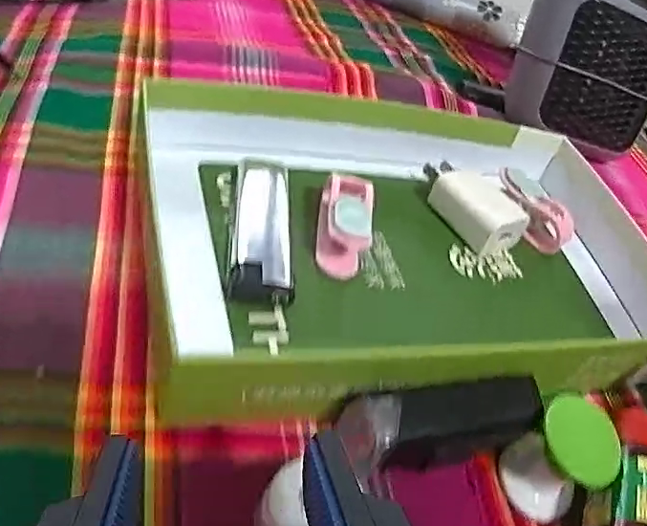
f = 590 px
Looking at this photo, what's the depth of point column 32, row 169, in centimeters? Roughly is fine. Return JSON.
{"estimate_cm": 23}

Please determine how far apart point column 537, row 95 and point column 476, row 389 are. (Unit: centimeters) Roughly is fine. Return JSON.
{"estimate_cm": 26}

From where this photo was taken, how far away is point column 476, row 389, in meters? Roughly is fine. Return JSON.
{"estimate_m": 0.18}

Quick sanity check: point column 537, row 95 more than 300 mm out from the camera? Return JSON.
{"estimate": true}

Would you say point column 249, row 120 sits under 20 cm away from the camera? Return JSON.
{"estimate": false}

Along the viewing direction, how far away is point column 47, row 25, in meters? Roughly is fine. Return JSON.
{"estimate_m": 0.33}

